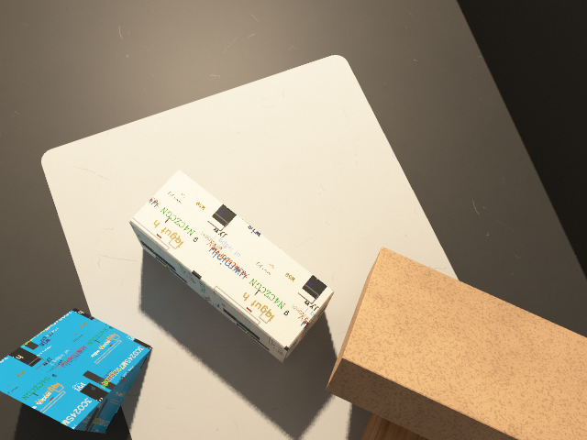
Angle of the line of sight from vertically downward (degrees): 20 degrees
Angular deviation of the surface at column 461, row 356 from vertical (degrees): 54 degrees
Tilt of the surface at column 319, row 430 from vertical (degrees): 90 degrees
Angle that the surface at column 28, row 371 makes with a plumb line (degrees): 37 degrees
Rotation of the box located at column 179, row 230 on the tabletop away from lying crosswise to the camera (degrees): 39 degrees
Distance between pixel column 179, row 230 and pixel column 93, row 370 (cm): 9.2 centimetres
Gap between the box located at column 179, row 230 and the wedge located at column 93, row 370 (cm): 4.3 centimetres
